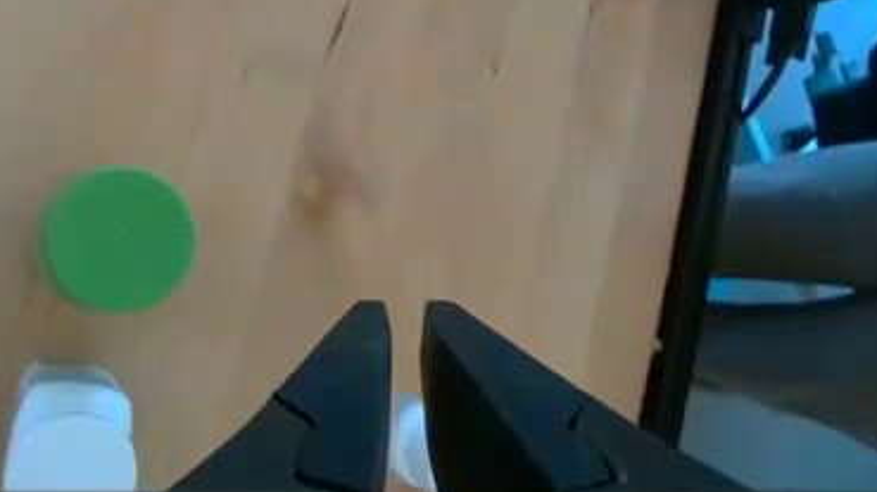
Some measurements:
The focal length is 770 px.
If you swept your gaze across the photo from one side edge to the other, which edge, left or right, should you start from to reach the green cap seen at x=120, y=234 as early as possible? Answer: Left
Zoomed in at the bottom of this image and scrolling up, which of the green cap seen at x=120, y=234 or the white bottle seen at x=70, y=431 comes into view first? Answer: The white bottle
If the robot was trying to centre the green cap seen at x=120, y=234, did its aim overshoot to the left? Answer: No
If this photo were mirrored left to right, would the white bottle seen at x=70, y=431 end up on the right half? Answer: Yes
